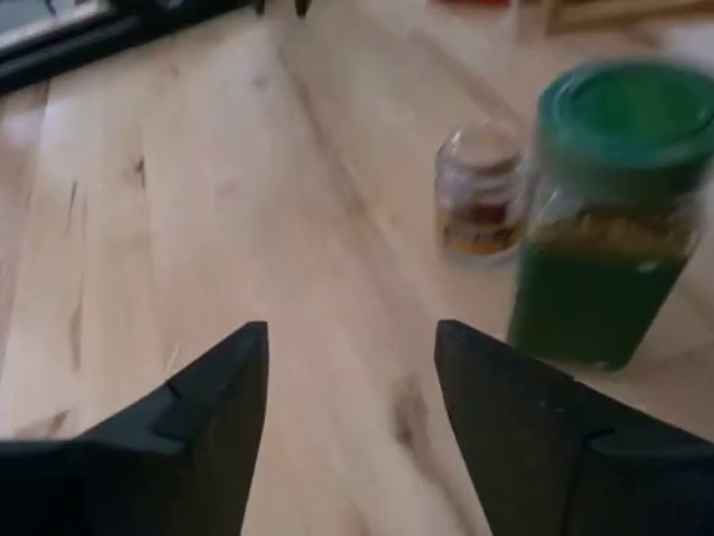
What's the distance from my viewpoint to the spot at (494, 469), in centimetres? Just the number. 8.4
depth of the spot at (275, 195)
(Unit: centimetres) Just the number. 28.8
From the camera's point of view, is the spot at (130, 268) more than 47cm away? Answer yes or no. no
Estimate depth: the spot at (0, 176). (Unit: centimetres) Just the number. 35.4
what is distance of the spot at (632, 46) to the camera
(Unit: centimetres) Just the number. 32.7
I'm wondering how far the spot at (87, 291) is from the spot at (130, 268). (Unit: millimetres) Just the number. 27
